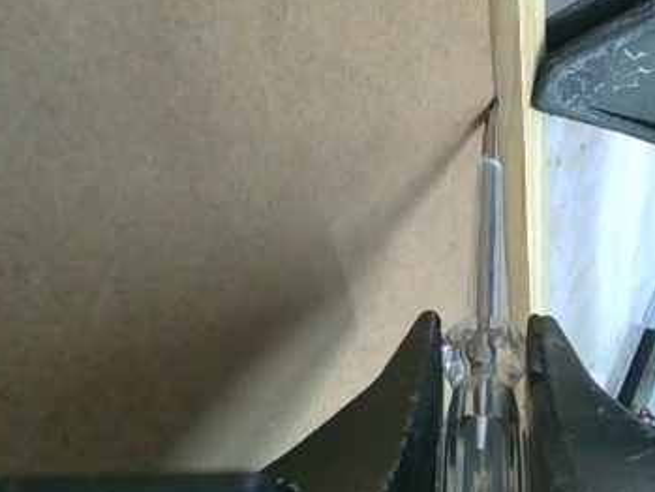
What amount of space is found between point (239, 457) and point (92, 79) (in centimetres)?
7.6

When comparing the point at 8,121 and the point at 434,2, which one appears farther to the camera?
the point at 434,2

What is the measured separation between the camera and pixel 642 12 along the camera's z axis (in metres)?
0.18

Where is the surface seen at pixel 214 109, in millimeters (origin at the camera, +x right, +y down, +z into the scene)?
(-16, -20, 123)

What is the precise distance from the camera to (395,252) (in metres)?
0.18

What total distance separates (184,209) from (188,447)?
0.04 m

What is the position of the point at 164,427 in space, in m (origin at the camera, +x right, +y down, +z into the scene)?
(-0.024, 0.028, 0.131)

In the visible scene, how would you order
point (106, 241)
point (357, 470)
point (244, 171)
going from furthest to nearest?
point (244, 171) → point (106, 241) → point (357, 470)

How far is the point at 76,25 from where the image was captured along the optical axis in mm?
100

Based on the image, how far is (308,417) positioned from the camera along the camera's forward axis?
17.0 centimetres

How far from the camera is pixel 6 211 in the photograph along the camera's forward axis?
9.8 centimetres

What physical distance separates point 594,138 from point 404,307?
0.15 m

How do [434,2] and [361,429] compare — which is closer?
[361,429]

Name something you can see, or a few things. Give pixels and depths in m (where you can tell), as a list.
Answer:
- board (57, 62): 0.099 m
- clear-handled screwdriver (490, 250)

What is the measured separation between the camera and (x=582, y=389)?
0.346ft

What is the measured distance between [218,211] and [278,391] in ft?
0.14

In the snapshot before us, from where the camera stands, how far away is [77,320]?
0.365ft

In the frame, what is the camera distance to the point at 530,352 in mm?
125
